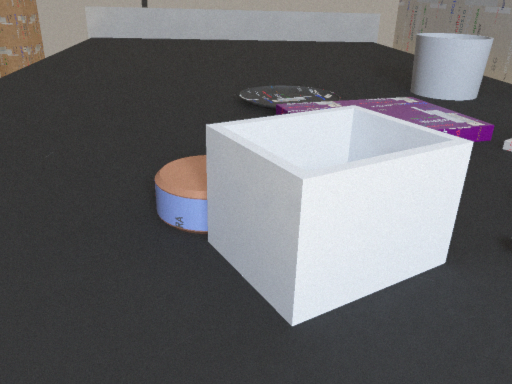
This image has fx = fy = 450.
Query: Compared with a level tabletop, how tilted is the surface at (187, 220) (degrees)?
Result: 90°
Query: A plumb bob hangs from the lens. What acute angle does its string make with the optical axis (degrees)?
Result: 66°
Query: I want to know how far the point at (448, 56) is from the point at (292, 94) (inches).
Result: 10.7 in
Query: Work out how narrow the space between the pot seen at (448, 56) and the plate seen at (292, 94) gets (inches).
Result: 7.0 in
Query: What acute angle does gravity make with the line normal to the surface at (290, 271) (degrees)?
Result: 90°
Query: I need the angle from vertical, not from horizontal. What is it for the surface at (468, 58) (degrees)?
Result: 3°
